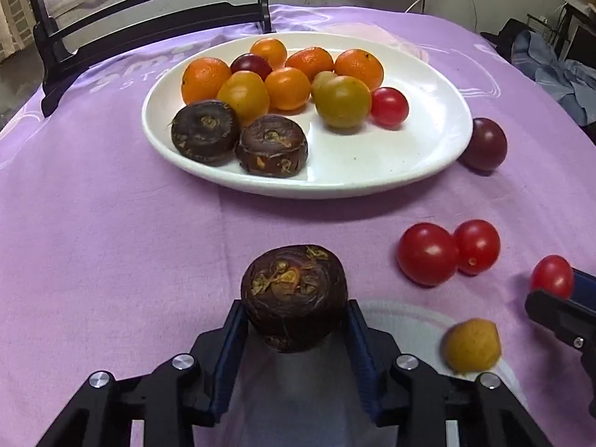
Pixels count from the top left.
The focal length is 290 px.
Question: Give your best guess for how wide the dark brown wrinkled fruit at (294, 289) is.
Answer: The span of the dark brown wrinkled fruit at (294, 289) from edge to edge is 0.041 m.

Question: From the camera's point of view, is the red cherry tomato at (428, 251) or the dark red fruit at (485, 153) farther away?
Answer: Of the dark red fruit at (485, 153) and the red cherry tomato at (428, 251), the one with the larger depth is the dark red fruit.

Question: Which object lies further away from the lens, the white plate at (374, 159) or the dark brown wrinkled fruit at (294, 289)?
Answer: Of the white plate at (374, 159) and the dark brown wrinkled fruit at (294, 289), the more remote from the camera is the white plate.

